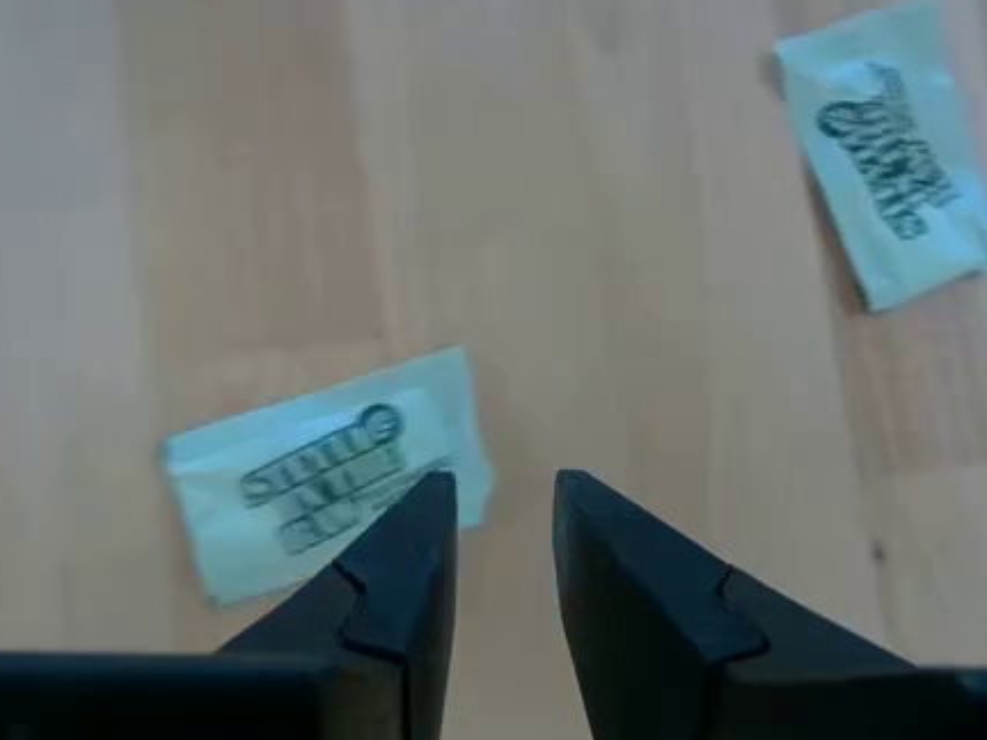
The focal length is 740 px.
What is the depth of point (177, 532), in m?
0.144
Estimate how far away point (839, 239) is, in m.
0.157
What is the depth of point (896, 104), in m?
0.159
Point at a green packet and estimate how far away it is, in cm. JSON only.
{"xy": [875, 111], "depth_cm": 15.8}
